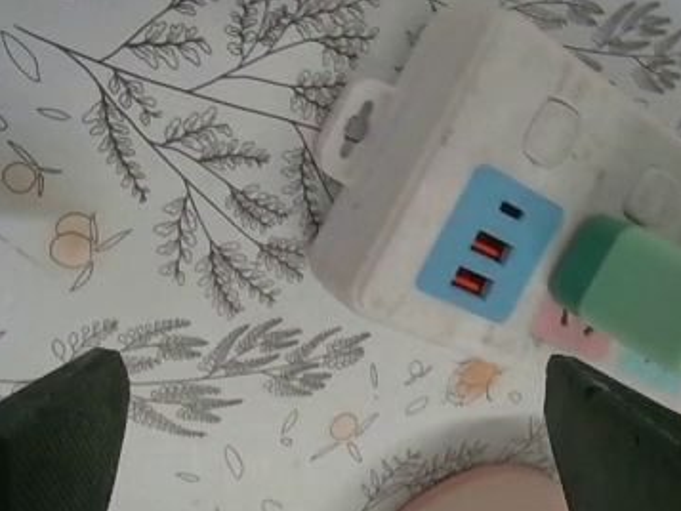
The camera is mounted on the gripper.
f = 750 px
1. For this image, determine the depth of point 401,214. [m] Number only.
0.172
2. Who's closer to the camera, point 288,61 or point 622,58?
point 288,61
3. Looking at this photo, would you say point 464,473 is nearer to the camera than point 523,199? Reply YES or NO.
NO
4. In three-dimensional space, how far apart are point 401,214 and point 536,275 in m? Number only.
0.048
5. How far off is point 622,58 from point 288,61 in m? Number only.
0.106
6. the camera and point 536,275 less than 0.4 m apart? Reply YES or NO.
YES
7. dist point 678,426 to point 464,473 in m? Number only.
0.162
